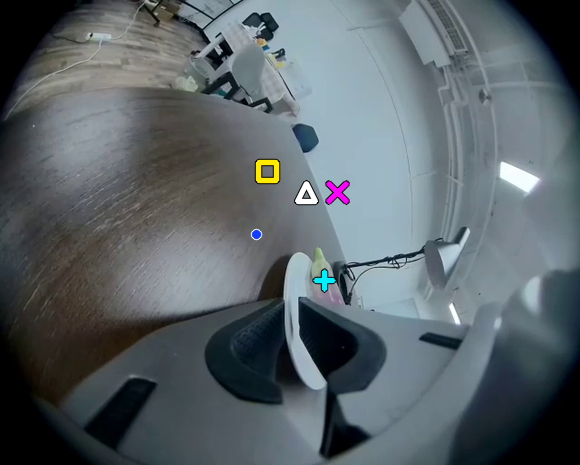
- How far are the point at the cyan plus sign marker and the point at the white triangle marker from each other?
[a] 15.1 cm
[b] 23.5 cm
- b
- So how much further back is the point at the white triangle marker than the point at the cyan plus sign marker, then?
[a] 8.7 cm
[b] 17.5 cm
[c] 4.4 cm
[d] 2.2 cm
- b
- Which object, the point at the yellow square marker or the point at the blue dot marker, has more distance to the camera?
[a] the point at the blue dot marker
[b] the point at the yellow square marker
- b
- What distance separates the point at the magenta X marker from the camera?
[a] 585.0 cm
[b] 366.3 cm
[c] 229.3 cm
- c
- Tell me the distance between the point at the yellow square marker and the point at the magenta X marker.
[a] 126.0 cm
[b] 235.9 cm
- b
